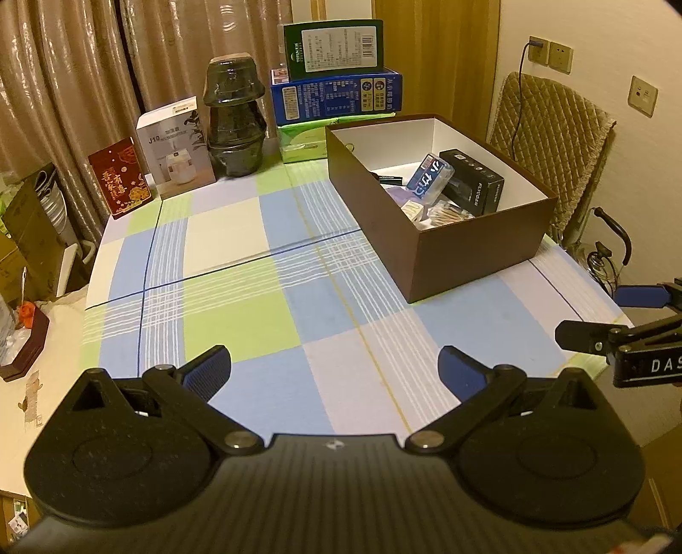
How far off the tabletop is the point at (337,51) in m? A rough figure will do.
~0.25 meters
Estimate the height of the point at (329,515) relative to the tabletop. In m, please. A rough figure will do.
~0.26 meters
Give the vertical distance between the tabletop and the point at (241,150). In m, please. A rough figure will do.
~0.07 meters
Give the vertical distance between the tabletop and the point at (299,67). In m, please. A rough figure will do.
~0.22 meters
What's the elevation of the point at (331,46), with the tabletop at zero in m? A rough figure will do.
~0.26 meters
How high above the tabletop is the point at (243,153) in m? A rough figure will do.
~0.06 meters
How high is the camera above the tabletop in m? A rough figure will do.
~0.32 meters
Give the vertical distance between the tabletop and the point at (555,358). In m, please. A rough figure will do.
~0.00 meters
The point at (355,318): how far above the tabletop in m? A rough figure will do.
~0.00 meters
